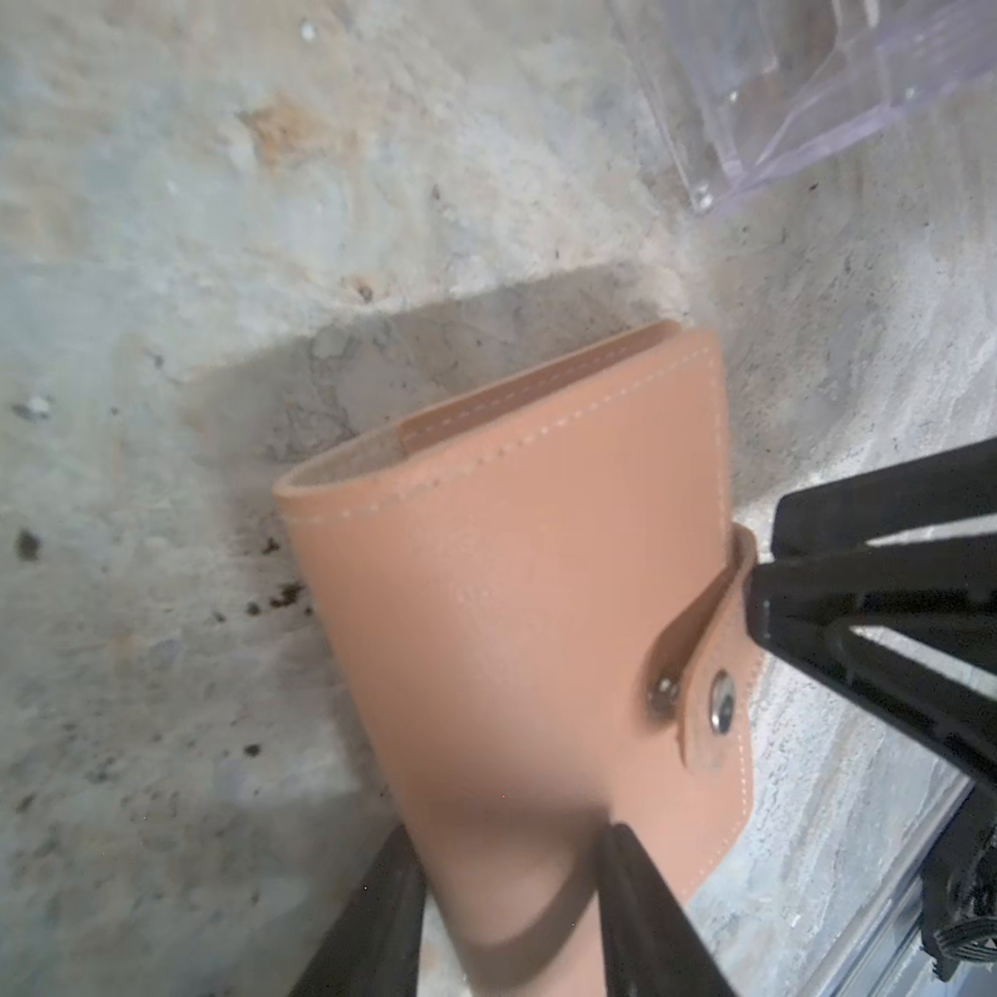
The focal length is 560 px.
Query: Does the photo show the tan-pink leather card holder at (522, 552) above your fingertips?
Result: Yes.
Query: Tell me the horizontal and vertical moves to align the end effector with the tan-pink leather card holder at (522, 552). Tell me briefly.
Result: Adjust 0.003 meters to the right and 0.052 meters up.
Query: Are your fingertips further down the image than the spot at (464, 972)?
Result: No.
